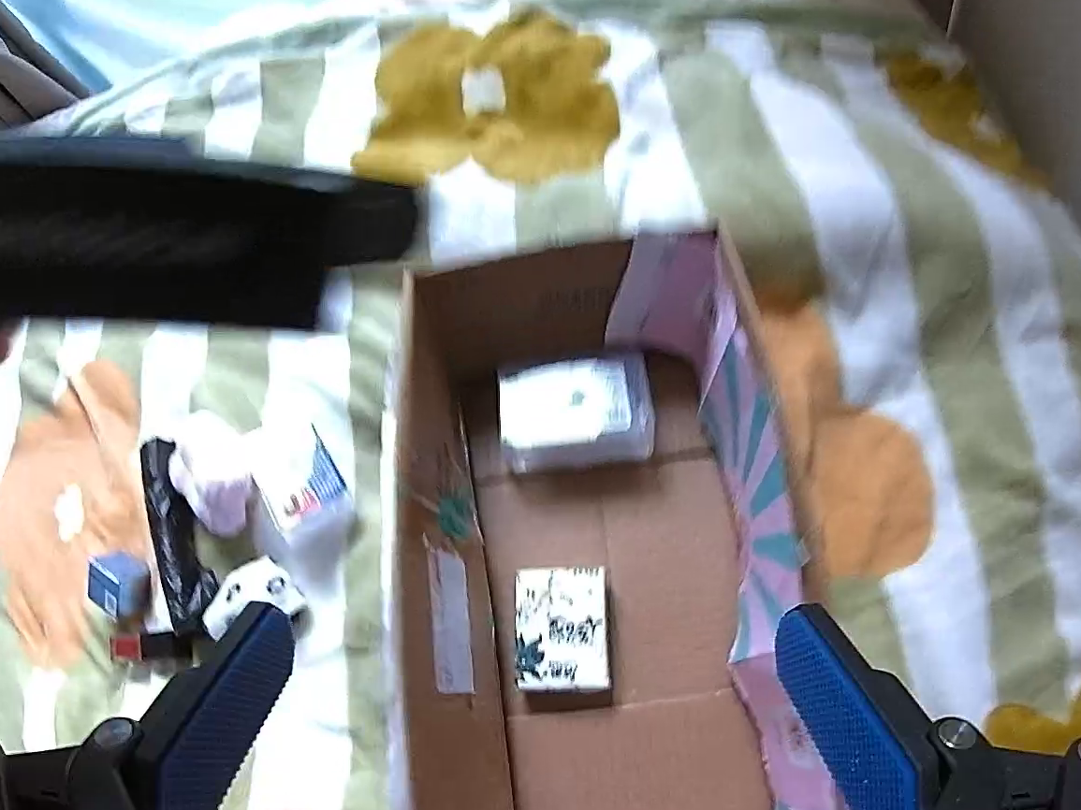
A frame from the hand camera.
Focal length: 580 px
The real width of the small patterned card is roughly 4.6 cm.
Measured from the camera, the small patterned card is 28.1 cm away.
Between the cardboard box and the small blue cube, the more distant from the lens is the small blue cube.
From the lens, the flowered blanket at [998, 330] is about 30.8 cm away.
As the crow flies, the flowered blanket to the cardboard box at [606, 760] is 39.1 cm.
